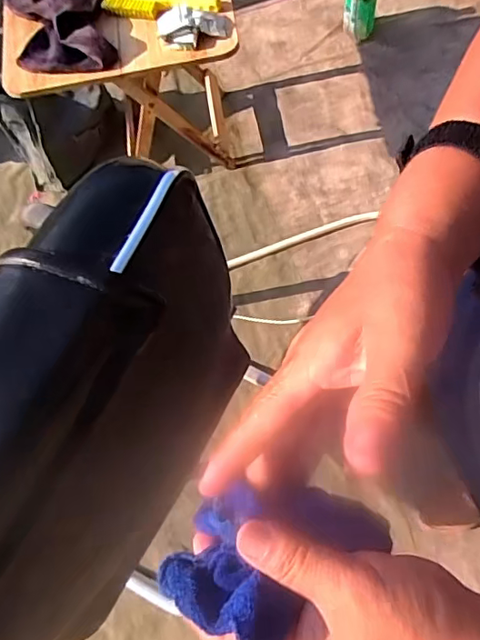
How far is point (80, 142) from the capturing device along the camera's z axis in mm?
1542

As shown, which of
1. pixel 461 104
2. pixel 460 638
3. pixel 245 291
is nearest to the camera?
pixel 460 638

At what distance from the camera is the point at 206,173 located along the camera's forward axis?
153.2 centimetres

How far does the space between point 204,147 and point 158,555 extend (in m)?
1.02

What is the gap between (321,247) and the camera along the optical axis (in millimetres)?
1392

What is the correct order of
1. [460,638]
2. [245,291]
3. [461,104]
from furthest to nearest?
[245,291], [461,104], [460,638]

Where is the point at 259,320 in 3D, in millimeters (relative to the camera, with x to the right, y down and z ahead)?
(72, 2, 1353)

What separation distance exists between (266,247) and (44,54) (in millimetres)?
644

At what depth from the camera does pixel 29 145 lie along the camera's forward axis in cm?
149.8

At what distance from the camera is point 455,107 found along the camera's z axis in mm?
278

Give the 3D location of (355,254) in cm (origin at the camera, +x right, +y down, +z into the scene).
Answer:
(33.5, -18.2, 138.2)

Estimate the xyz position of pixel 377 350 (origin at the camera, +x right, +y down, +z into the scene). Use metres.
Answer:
(0.060, 0.013, 0.208)

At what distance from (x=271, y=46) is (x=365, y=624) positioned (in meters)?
1.73

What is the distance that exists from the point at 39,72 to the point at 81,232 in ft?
3.12

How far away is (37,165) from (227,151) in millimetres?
516

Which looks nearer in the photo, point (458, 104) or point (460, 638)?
point (460, 638)

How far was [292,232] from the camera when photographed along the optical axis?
1.42m

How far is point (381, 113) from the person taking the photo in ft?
4.83

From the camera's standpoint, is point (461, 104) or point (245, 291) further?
point (245, 291)

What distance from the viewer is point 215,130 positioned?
5.131 feet

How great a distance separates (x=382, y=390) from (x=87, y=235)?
0.22 meters

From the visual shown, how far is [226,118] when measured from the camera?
1.56 meters
